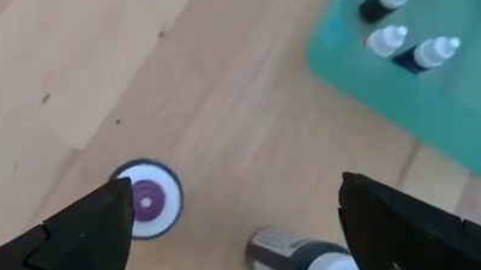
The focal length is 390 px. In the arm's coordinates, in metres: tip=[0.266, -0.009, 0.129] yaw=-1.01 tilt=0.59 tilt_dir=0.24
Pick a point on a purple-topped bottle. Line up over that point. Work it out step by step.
Purple-topped bottle: pixel (149, 196)
Where the gripper would land: (169, 192)
Gap right in the image ≈ -0.020 m
Gap up in the image ≈ -0.002 m
Image right, in the arm's axes = (cos(yaw), sin(yaw)) = (cos(-1.01), sin(-1.01)) = (0.532, -0.847)
Image up, in the arm's axes = (-sin(yaw), cos(yaw)) = (0.847, 0.532)
Move = gap right × image right + gap up × image up = -0.020 × (0.532, -0.847) + (-0.002) × (0.847, 0.532) = (-0.012, 0.016) m
Target = tip + move = (0.266, -0.009) + (-0.012, 0.016) = (0.254, 0.007) m
Distance to move = √((-0.012)² + 0.016²) = 0.02000 m
Lined up before moving (within 0.02 m)? 0.02000 ≥ 0.02, so no
